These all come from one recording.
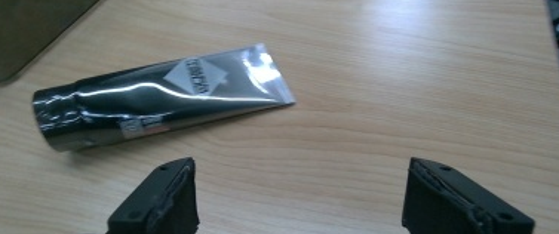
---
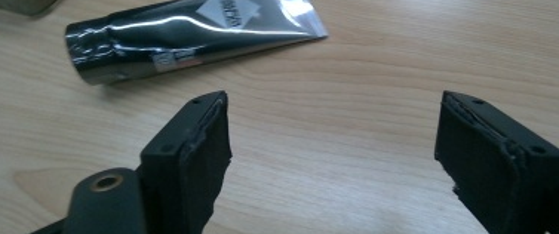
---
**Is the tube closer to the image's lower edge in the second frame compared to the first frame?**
No.

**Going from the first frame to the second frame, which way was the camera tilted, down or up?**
Down.

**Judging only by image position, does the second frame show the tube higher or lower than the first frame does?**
Higher.

